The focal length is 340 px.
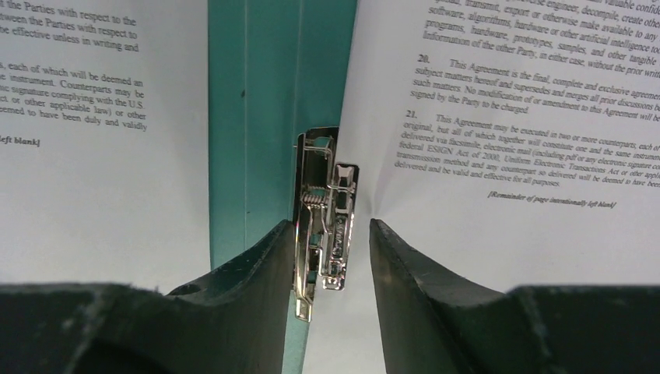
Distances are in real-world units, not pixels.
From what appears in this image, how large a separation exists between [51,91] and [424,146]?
151mm

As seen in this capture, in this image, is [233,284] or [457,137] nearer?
[233,284]

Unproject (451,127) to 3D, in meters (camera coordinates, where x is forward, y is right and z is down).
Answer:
(0.142, 0.050, -0.026)

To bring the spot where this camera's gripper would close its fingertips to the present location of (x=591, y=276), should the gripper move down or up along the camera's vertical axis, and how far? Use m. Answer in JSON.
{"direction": "down", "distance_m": 0.031}

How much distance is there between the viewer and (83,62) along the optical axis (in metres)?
0.125

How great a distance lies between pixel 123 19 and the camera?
0.120 meters

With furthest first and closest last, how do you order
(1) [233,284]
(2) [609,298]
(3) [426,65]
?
(3) [426,65]
(1) [233,284]
(2) [609,298]

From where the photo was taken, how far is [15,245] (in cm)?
15.5

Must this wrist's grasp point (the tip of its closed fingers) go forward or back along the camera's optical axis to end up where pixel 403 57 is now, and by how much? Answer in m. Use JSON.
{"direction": "back", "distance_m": 0.020}

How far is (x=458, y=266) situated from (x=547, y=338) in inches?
5.89

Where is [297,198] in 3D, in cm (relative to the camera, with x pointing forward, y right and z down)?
(15.0, -1.6, 0.4)

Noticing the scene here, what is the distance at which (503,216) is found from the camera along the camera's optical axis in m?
0.161

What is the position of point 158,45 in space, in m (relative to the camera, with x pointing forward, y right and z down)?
(0.124, -0.065, -0.053)

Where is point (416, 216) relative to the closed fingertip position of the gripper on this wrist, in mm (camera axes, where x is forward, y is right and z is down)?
(9, 40, -4)

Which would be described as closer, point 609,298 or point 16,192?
point 609,298

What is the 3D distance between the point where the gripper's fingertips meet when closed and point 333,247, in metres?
0.016

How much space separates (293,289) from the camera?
17.2 centimetres

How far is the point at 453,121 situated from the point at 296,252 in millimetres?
92

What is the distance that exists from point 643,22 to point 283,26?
140 mm

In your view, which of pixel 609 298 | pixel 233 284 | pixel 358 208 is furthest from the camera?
pixel 358 208

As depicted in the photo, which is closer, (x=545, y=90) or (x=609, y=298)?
(x=609, y=298)

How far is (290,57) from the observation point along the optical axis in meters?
0.129

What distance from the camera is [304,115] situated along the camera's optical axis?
139mm

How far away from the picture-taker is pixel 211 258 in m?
0.164

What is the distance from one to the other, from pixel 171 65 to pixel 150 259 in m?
0.092

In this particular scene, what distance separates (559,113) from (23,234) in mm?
246

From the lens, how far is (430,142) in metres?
0.144
